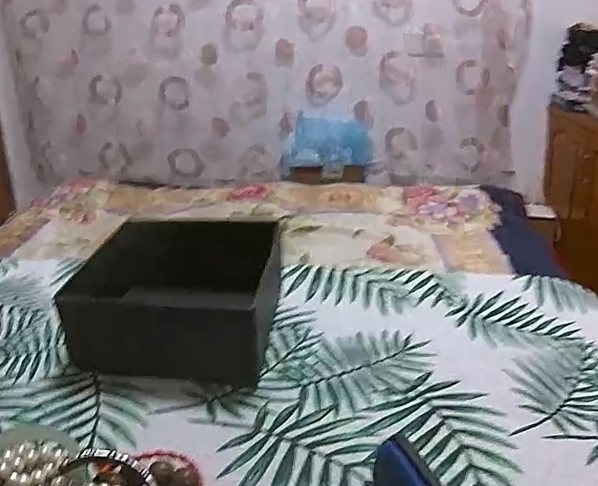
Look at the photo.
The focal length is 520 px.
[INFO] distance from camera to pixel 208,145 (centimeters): 220.8
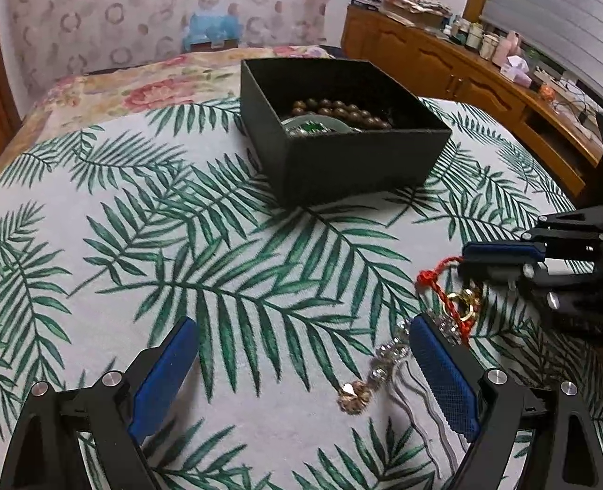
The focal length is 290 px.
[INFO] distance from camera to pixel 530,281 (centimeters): 12.5
